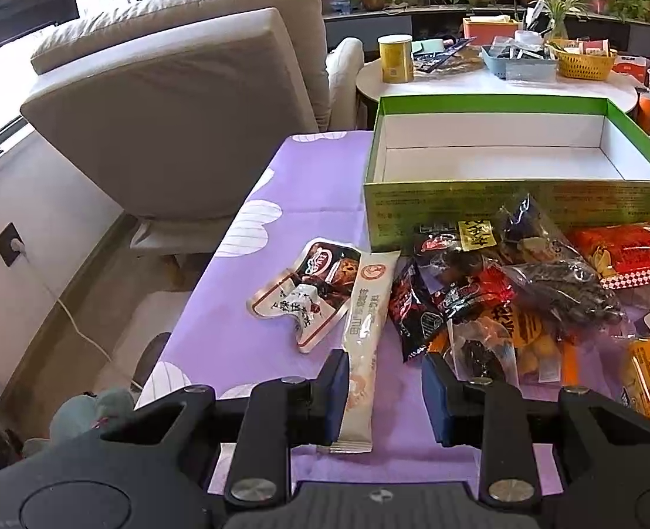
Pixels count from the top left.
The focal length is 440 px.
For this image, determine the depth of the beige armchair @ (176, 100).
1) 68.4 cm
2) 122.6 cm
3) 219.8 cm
1
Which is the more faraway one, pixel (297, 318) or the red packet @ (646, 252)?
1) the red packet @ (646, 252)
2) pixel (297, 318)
2
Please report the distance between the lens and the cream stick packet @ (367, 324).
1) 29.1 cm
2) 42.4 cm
1
